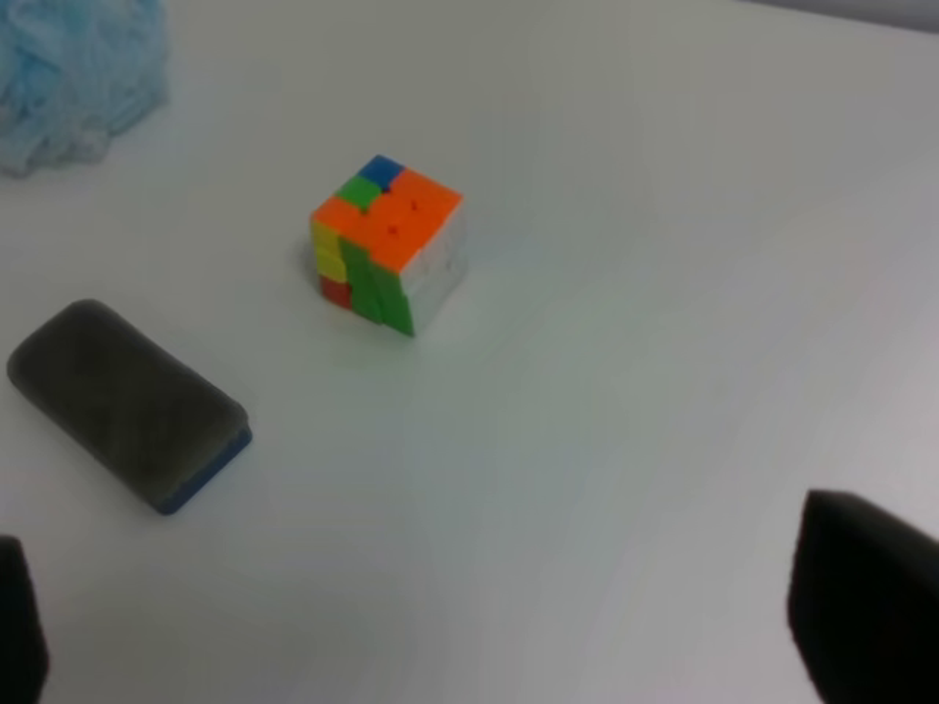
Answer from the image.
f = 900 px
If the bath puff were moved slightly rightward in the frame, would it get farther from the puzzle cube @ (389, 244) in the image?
No
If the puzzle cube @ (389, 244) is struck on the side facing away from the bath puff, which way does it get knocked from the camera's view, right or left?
Left
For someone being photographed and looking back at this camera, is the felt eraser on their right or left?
Right
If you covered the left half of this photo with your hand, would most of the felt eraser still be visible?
No
